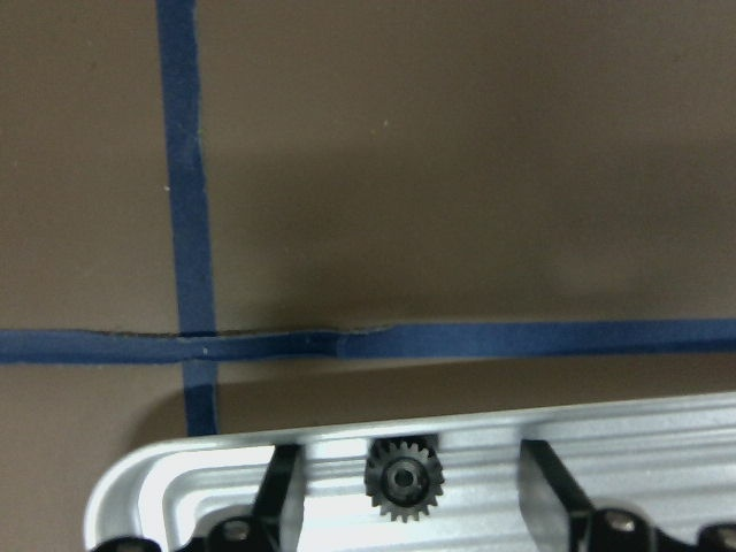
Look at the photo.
Question: How far back from the lens is the point at x=169, y=438?
[a] 2.2 inches
[b] 1.3 inches
[c] 6.5 inches
[d] 3.8 inches
Answer: c

Question: dist the point at x=645, y=398 to the point at x=329, y=304?
[a] 3.9 inches
[b] 2.6 inches
[c] 5.8 inches
Answer: a

Question: What's the z-distance of the point at x=252, y=120 from the camera?
[a] 5.9 inches
[b] 11.5 inches
Answer: a

Question: From this vantage point, how far off is the point at x=55, y=477?
[a] 6.5 inches
[b] 11.1 inches
[c] 3.9 inches
Answer: a

Question: Find the depth of the point at x=593, y=301.
[a] 6.2 inches
[b] 10.2 inches
Answer: a

Question: I'd like the distance from the camera to the point at x=645, y=398.
[a] 11.1 inches
[b] 6.3 inches
[c] 19.6 inches
[d] 34.4 inches
Answer: b

Question: How far does the camera sit from the point at x=336, y=209?
[a] 9.4 inches
[b] 6.1 inches
Answer: b

Question: Can you estimate how far the point at x=169, y=438 is from the point at x=593, y=301?
[a] 2.9 inches
[b] 5.3 inches
Answer: b

